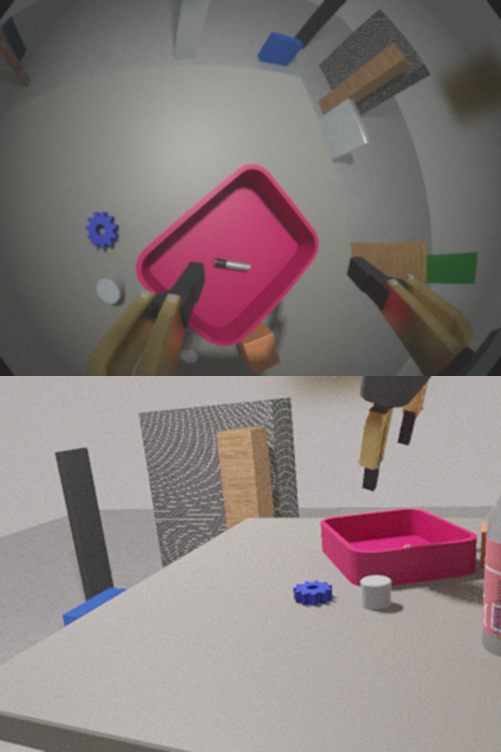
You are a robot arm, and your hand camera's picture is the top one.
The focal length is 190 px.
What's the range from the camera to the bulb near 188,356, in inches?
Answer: The bulb near 188,356 sits about 6.2 in away.
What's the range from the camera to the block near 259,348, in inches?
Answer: The block near 259,348 sits about 6.5 in away.
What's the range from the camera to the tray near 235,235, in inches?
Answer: The tray near 235,235 sits about 9.0 in away.
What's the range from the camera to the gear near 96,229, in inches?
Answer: The gear near 96,229 sits about 6.3 in away.
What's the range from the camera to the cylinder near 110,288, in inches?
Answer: The cylinder near 110,288 sits about 5.5 in away.
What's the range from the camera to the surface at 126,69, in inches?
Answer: The surface at 126,69 sits about 40.9 in away.
